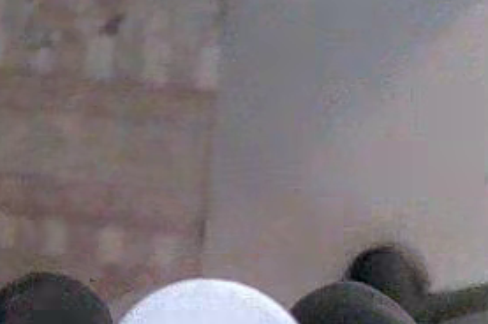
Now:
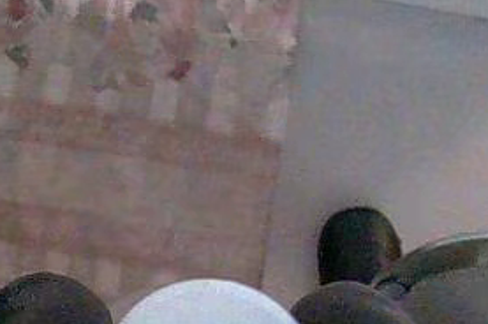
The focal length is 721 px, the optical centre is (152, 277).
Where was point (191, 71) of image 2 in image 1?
[123, 25]
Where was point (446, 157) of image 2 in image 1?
[377, 95]
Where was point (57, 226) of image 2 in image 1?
[1, 188]
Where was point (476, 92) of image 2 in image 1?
[402, 29]
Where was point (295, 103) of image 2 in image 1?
[226, 50]
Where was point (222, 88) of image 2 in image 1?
[154, 41]
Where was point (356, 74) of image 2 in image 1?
[284, 18]
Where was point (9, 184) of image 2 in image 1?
out of view
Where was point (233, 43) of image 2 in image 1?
out of view
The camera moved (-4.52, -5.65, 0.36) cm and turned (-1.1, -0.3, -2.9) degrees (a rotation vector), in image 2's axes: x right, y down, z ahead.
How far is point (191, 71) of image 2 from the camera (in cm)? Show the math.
Match in image 1: (123, 25)
Lens distortion: small
Corrected for the turn = (123, 25) rotated by (1.1, 0.3, 2.9) degrees = (140, 8)
Disparity in y = 8 − 71 = -63 px
Pixels from centre = 8 − 277 = -269 px
Depth = (focal length × move down − pixels from centre × move ahead) / disparity = (721 × (-5.65) − (-269) × 0.36) / (-63) = (-4073.65 − (-96.84)) / (-63) = -3976.81 / (-63) = 63.1 cm
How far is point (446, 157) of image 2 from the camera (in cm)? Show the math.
Match in image 1: (377, 95)
Lens distortion: small
Corrected for the turn = (377, 95) rotated by (1.1, 0.3, 2.9) degrees = (392, 92)
Disparity in y = 92 − 157 = -65 px
Pixels from centre = 92 − 277 = -185 px
Depth = (focal length × move down − pixels from centre × move ahead) / disparity = (721 × (-5.65) − (-185) × 0.36) / (-65) = (-4073.65 − (-66.6)) / (-65) = -4007.05 / (-65) = 61.6 cm
